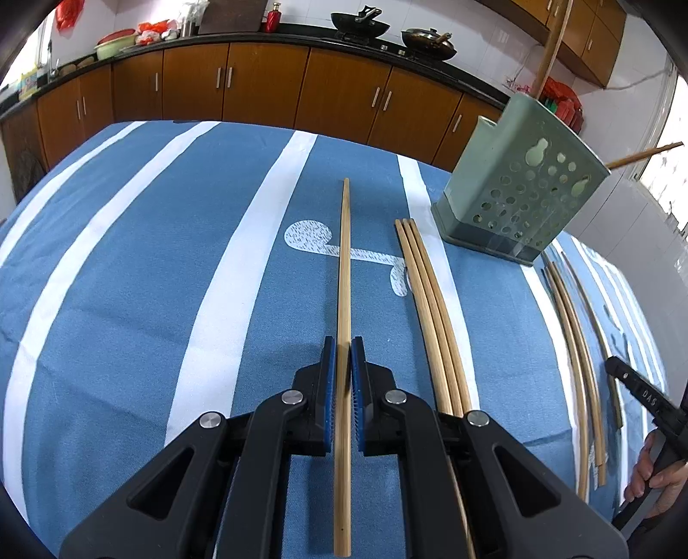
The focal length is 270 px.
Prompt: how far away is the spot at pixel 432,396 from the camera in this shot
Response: roughly 12.5 cm

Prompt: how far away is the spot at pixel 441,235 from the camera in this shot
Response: roughly 21.9 cm

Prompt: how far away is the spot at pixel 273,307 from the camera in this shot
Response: roughly 13.6 cm

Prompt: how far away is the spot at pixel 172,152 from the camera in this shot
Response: roughly 21.0 cm

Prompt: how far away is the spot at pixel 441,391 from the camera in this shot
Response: roughly 12.4 cm

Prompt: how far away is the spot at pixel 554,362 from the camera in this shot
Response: roughly 16.0 cm

